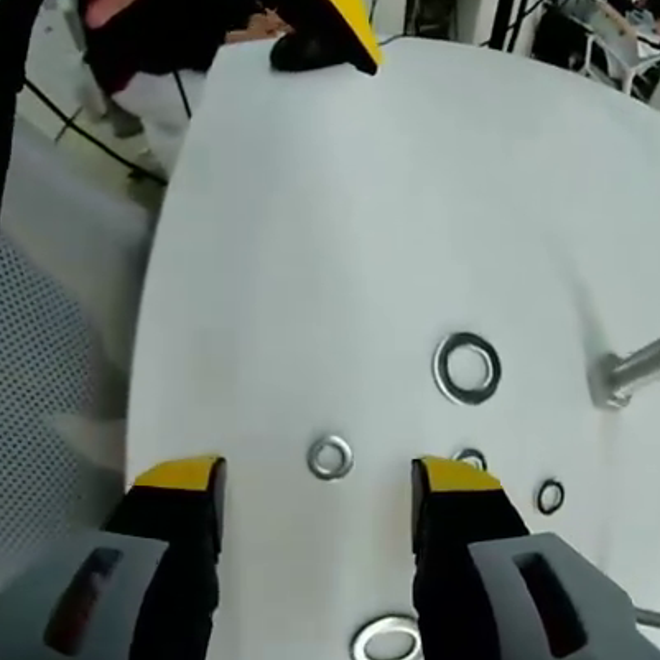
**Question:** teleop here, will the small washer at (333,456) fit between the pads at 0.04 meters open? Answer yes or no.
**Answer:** yes

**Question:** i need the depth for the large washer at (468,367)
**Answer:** 0.144 meters

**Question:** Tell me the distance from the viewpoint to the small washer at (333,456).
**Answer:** 0.132 meters

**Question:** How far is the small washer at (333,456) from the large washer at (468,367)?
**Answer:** 0.072 meters

